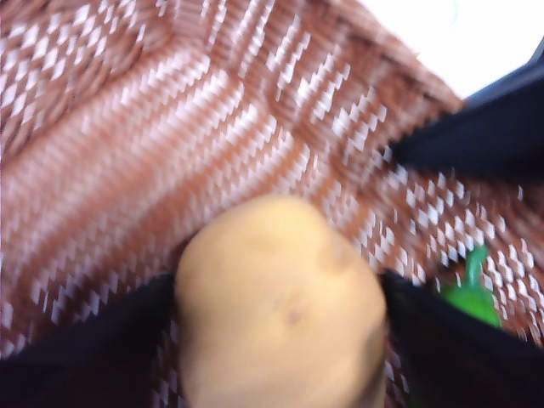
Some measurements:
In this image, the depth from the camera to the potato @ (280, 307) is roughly 9.6 cm.
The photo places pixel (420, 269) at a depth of 19.1 cm.
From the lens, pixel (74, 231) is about 16.2 cm away.
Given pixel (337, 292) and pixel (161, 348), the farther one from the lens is pixel (161, 348).
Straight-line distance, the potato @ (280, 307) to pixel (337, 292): 1.6 cm.
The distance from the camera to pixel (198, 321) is 10.1 cm.
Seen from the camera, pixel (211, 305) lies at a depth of 10.0 cm.
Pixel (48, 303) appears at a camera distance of 15.1 cm.
